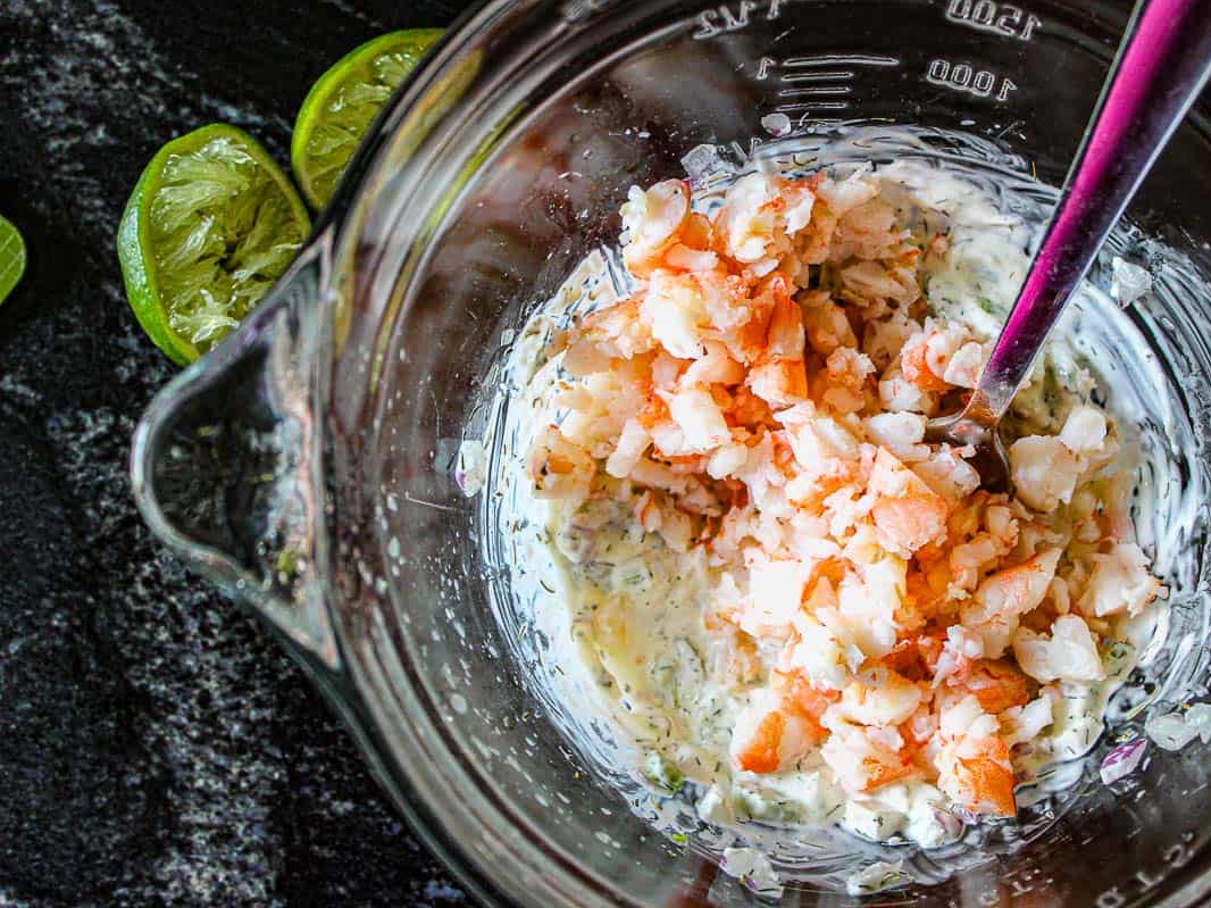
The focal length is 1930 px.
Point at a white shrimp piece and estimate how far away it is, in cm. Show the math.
Pixel: (974, 759)
Edges: (955, 704), (993, 813)
Size in pixels = √((993 − 955)² + (813 − 704)²) = 115 px
Real size ≈ 2.1 cm
Depth = focal length × real size ÷ size in pixels = 1930 × 2.1 ÷ 115 = 35.2 cm
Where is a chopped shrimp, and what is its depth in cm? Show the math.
Pixel: (838, 490)
Edges: (632, 190), (1035, 757)
Size in pixels = √((1035 − 632)² + (757 − 190)²) = 696 px
Real size ≈ 12.7 cm
Depth = focal length × real size ÷ size in pixels = 1930 × 12.7 ÷ 696 = 35.2 cm
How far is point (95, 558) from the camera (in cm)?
42.6
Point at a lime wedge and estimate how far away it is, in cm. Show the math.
Pixel: (206, 238)
Edges: (165, 352), (244, 134)
Size in pixels = √((244 − 165)² + (352 − 134)²) = 232 px
Real size ≈ 5.0 cm
Depth = focal length × real size ÷ size in pixels = 1930 × 5.0 ÷ 232 = 41.6 cm
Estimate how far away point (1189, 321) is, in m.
0.359
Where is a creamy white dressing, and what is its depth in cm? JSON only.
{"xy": [1152, 516], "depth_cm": 36.6}
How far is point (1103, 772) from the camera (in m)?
0.355
